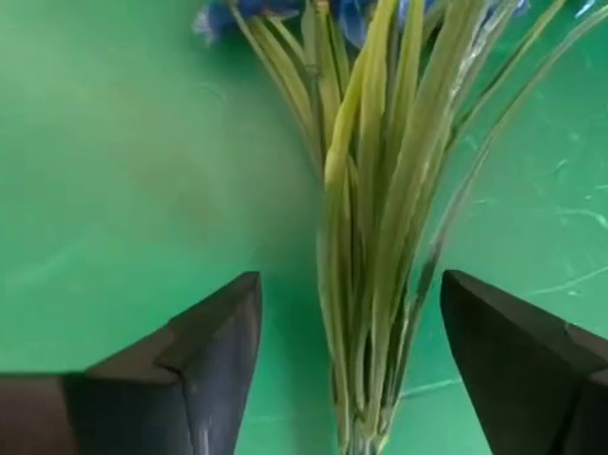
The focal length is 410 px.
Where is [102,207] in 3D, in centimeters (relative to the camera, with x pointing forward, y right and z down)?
(13.2, -6.5, -0.7)

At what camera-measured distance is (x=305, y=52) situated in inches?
4.68

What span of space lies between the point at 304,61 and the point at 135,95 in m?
0.06

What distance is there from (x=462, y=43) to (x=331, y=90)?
0.04 meters

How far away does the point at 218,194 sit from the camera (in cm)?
12.9

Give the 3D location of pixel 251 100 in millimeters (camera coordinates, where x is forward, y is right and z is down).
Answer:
(129, -16, -40)

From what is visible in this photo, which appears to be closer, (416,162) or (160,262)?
(416,162)

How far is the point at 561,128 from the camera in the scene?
12.8cm

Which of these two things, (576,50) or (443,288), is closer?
(443,288)

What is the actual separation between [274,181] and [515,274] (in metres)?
0.08

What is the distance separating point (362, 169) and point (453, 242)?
41 millimetres

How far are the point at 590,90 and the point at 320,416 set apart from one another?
0.13 metres

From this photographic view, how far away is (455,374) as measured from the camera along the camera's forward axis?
0.13 metres

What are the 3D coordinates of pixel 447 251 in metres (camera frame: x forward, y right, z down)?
(0.128, 0.045, 0.008)

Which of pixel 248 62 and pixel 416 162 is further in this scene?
pixel 248 62

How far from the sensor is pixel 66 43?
0.13 metres

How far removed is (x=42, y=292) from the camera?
0.13 meters

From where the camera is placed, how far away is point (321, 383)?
0.13 metres

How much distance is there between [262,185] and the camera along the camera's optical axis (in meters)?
0.13

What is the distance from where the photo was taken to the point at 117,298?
5.16 inches

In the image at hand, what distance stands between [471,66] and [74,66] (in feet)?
0.41
